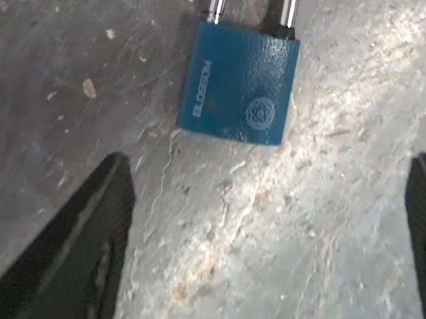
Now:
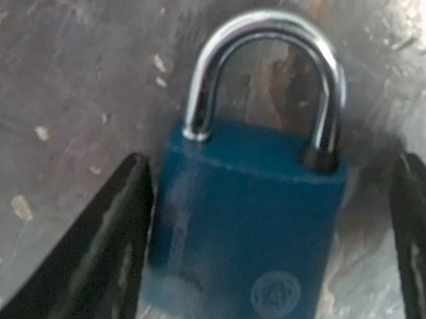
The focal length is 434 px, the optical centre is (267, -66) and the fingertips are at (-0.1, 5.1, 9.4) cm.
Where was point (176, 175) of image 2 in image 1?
[204, 38]
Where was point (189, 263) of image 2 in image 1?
[209, 94]
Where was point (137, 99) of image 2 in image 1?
[174, 10]
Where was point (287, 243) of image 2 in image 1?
[269, 73]
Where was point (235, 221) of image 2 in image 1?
[239, 61]
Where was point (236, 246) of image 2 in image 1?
[239, 76]
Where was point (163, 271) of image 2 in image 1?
[193, 103]
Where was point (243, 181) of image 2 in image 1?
[243, 38]
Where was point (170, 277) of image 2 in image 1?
[196, 106]
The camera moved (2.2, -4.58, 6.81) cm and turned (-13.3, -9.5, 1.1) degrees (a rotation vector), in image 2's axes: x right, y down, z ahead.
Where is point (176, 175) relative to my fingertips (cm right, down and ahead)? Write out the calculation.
Same point in image 1: (204, 38)
Lens distortion: small
Without the rotation = (204, 38) rotated by (13.3, 9.5, -1.1) degrees = (278, -65)
Shift in y = -65 - 175 = -240 px
Pixels from centre = -65 - (-66) = 1 px
Depth = (focal length * move down - pixels from centre * move ahead) / shift = (434 * (-4.58) - 1 * 6.81) / (-240) = (-1987.72 - 6.81) / (-240) = -1994.53 / (-240) = 8.3 cm
Right of the camera ~ -1.8 cm
Down from the camera ~ 4.3 cm
From the fingertips = (right, down, depth) - fingertips = (-1.8, 4.3, 8.3) - (-0.1, 5.1, 9.4) = (-1.7, -0.8, -1.1) cm
Between the fingers? maybe
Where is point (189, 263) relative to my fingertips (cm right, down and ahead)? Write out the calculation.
Same point in image 1: (209, 94)
Lens distortion: small
Without the rotation = (209, 94) rotated by (13.3, 9.5, -1.1) degrees = (285, -14)
Shift in y = -14 - 263 = -277 px
Pixels from centre = -14 - (-66) = 52 px
Depth = (focal length * move down - pixels from centre * move ahead) / shift = (434 * (-4.58) - 52 * 6.81) / (-277) = (-1987.72 - 354.12) / (-277) = -2341.84 / (-277) = 8.5 cm
Right of the camera ~ -1.5 cm
Down from the camera ~ 6.0 cm
From the fingertips = (right, down, depth) - fingertips = (-1.5, 6.0, 8.5) - (-0.1, 5.1, 9.4) = (-1.4, 0.9, -0.9) cm
Between the fingers? yes
